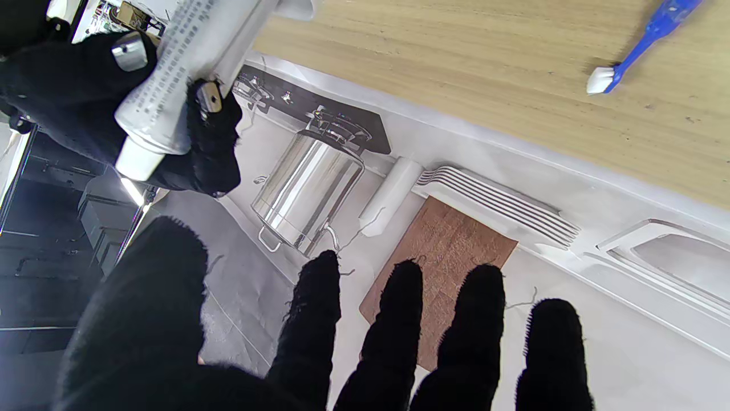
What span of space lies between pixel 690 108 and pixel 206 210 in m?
0.92

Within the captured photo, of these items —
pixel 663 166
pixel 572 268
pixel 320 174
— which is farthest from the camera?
pixel 320 174

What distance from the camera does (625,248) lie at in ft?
1.39

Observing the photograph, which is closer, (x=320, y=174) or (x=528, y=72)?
(x=528, y=72)

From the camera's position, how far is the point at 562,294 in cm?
45.6

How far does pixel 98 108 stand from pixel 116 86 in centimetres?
2.2

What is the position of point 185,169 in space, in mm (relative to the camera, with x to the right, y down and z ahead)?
(-96, -26, 174)

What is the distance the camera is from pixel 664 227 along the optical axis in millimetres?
403

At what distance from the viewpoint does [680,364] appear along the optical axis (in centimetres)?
38.2

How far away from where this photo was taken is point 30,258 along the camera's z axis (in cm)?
309.5

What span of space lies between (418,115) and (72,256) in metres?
4.30

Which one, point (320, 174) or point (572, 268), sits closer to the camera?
point (572, 268)

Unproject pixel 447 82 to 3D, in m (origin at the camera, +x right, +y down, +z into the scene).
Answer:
(0.127, -0.190, 0.441)

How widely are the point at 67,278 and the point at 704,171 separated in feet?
15.25

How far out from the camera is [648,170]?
35.9cm

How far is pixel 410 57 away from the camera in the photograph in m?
0.43

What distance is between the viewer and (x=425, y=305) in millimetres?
556

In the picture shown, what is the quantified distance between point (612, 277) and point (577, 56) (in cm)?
32.9

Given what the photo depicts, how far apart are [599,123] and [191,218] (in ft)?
3.01

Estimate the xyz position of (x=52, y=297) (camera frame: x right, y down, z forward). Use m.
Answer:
(-3.187, 0.835, 3.197)

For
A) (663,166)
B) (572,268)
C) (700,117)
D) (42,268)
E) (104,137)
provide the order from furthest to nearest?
(42,268)
(572,268)
(663,166)
(700,117)
(104,137)

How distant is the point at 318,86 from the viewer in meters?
0.74

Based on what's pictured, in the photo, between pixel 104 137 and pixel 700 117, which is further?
pixel 700 117
